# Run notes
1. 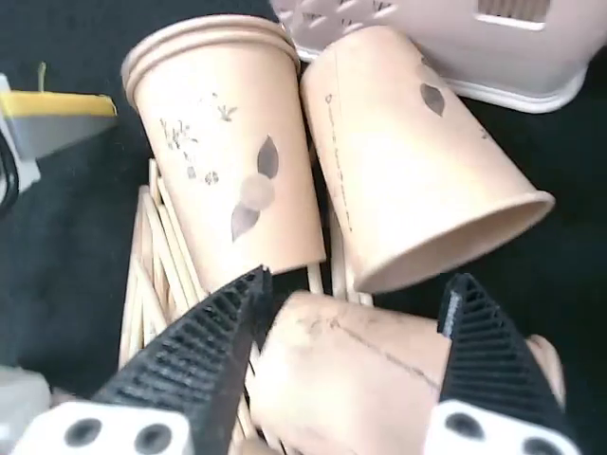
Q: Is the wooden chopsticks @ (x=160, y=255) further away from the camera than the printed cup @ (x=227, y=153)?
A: Yes.
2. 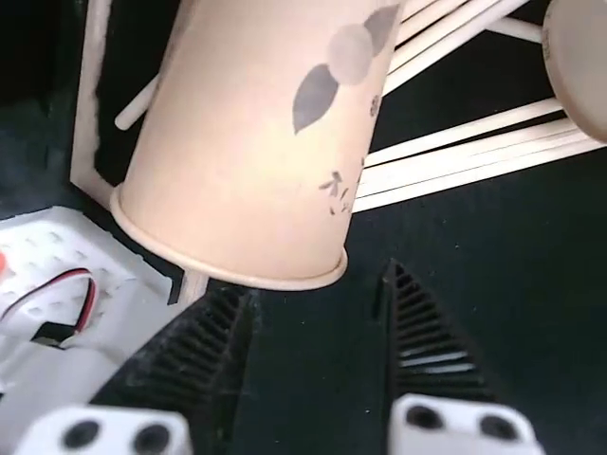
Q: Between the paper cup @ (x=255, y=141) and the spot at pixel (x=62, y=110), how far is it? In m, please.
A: About 0.098m.
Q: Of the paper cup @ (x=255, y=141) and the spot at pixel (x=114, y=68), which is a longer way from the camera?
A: The spot at pixel (x=114, y=68).
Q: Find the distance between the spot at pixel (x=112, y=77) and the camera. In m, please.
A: About 0.155m.
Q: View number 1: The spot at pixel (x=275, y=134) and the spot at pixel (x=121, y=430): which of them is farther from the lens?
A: The spot at pixel (x=275, y=134).
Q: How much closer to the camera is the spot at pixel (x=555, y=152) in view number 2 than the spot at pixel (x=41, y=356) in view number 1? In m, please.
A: 0.058m.
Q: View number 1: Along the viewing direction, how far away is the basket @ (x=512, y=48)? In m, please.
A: About 0.157m.
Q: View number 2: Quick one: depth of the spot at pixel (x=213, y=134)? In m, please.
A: About 0.101m.
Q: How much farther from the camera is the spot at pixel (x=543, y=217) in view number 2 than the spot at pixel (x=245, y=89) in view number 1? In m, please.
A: 0.033m.
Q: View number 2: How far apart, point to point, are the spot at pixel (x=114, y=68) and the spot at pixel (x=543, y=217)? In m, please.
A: About 0.185m.
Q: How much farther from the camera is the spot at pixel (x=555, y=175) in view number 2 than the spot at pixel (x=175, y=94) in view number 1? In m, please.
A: 0.027m.
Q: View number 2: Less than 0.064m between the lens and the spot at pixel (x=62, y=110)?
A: No.
